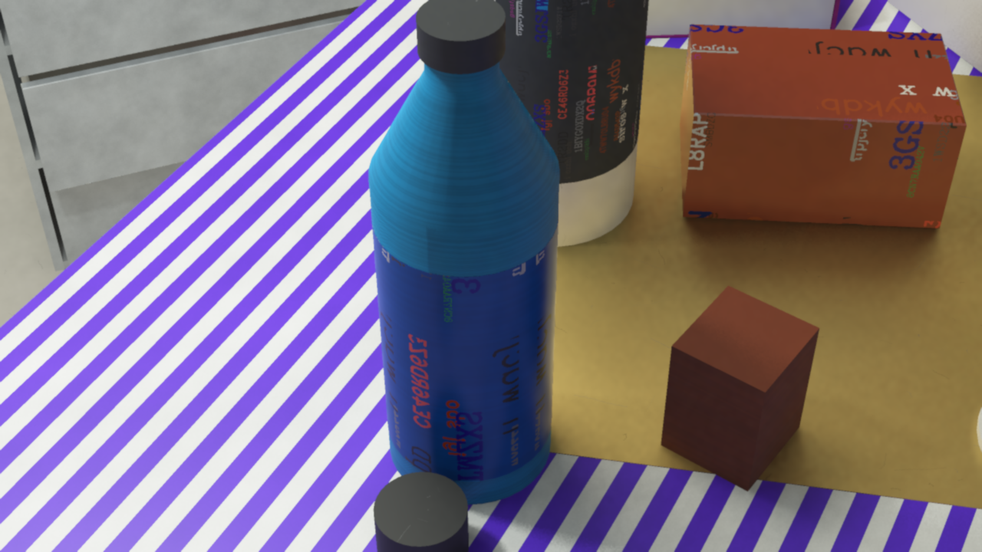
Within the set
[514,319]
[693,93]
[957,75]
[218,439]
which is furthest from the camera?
[957,75]

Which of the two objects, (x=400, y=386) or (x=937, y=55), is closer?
(x=400, y=386)

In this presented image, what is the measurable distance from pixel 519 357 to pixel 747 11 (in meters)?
0.382

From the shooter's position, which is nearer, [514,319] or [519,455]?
[514,319]

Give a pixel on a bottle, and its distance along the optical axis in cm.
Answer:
[466, 263], 51.5 cm

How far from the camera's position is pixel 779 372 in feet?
1.891

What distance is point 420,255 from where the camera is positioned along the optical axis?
1.697 ft

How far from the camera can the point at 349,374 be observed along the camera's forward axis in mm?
662

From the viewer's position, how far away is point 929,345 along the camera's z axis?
67.3 centimetres

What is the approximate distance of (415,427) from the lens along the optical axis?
583 millimetres

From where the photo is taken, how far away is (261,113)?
31.94 inches

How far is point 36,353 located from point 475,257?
26.2 cm

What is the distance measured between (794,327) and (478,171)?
170mm

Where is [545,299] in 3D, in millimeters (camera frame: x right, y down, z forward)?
(20, 9, 550)

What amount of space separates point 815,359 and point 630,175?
133mm

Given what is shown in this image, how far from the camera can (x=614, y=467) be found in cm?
62.0

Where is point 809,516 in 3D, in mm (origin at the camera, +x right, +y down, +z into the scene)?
(131, 99, 600)

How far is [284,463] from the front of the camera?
623 millimetres

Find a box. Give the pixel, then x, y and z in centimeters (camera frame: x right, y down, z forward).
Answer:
[818,126], at (15.7, -7.2, 69.7)
